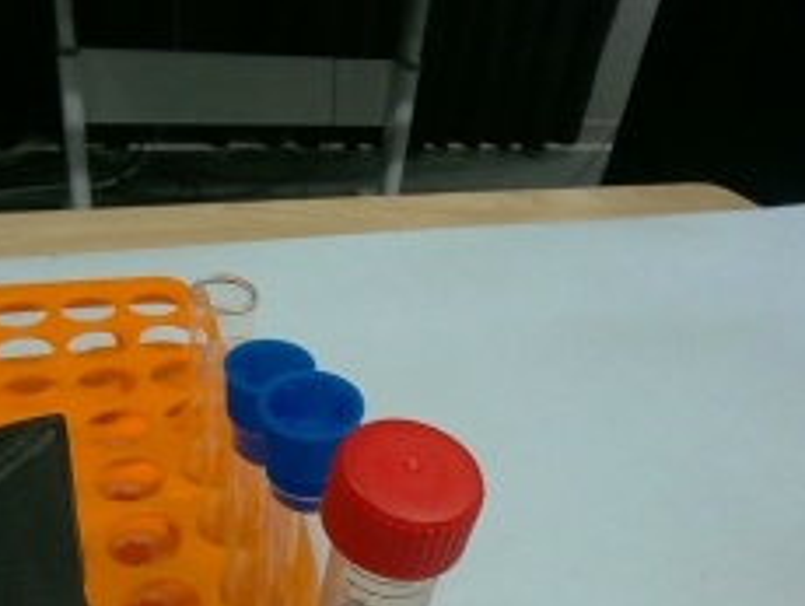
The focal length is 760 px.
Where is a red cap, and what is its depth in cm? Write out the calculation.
Location: (400, 502)
Edge pixels: (329, 475), (475, 524)
Size in the image = sqrt((475 - 329)^2 + (524 - 475)^2) = 154 px
Physical size: about 2.0 cm
Distance from the camera = focal length * physical size / size in the image = 760 * 2.0 / 154 = 9.9 cm
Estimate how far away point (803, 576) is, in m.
0.28
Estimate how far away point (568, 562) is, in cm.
26.9
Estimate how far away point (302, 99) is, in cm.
176.4
